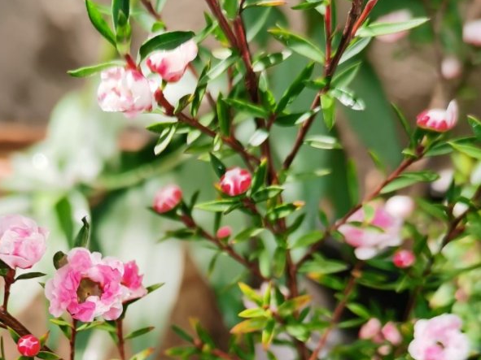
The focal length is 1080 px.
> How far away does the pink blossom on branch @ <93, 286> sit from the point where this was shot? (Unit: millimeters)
217
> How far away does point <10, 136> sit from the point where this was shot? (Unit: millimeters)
570
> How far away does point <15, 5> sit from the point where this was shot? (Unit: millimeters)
669
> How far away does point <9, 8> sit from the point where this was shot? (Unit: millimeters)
671
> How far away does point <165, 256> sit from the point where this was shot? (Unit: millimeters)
411
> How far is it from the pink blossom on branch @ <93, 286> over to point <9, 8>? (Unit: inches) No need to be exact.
20
